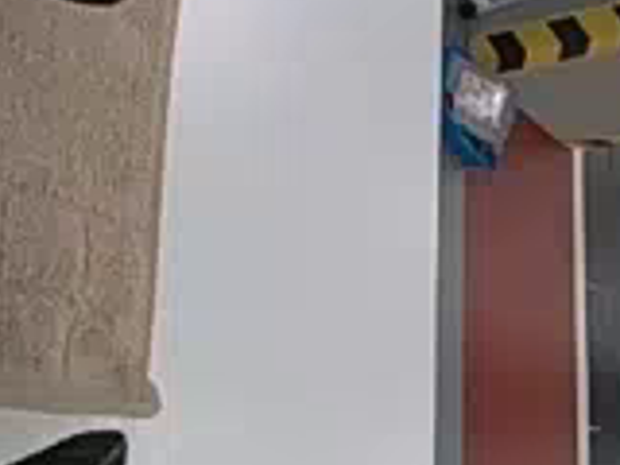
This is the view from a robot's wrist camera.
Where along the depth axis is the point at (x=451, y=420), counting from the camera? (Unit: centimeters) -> 213.0
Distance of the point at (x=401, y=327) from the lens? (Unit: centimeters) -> 44.9
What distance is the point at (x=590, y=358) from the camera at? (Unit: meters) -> 3.038
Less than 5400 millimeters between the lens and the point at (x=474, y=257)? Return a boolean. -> True
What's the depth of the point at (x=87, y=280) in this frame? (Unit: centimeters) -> 28.9
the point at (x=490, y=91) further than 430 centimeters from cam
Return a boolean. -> False
